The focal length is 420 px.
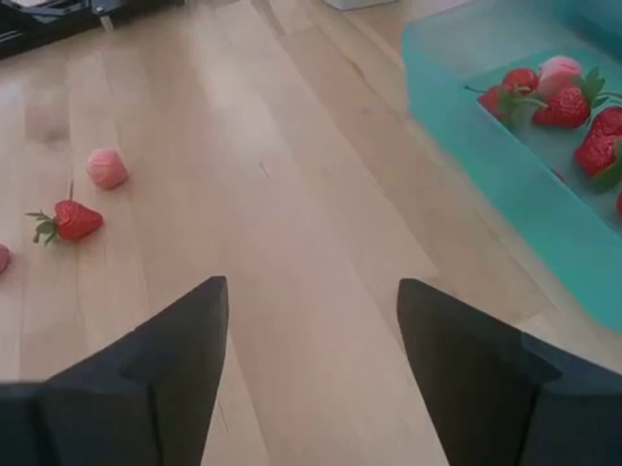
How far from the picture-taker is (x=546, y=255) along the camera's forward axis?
27.2 cm

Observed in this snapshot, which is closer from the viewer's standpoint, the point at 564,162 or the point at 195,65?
the point at 564,162

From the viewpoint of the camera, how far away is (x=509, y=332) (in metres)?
0.077

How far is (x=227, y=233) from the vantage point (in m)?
0.313

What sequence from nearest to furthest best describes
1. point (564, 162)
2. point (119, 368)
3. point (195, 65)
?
point (119, 368), point (564, 162), point (195, 65)

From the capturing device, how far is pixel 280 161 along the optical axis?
35.1 centimetres

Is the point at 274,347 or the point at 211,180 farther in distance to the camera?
the point at 211,180

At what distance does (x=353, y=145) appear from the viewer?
13.88 inches

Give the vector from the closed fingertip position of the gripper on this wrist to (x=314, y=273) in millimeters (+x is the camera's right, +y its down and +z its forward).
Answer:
(-1, 9, 177)

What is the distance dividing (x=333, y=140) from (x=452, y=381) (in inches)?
11.69

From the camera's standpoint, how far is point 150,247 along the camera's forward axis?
312 millimetres

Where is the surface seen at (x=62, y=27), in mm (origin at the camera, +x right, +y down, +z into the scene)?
(-315, -261, 507)

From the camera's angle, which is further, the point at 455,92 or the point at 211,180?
the point at 211,180

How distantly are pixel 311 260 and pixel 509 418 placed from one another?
230 mm

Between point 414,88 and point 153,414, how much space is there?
0.339 meters

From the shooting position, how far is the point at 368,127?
36.3 centimetres

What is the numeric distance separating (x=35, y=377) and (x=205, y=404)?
9.63 inches

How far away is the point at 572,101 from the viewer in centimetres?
32.1

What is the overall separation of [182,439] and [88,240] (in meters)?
0.297

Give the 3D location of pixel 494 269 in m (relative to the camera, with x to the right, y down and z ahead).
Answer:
(0.116, 0.023, 0.276)

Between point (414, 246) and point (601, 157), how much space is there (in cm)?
13.6

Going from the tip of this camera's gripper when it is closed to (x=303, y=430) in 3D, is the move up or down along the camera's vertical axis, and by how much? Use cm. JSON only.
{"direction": "down", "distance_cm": 9.0}

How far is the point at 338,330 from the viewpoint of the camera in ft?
0.859

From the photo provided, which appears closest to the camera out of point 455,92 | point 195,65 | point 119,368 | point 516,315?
point 119,368

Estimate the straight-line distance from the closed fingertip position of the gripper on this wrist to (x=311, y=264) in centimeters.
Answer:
18.1

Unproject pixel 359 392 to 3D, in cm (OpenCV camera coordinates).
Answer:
(2.7, 9.0, 23.9)

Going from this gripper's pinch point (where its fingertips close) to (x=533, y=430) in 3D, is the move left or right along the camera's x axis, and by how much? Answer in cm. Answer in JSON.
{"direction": "right", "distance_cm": 2.8}
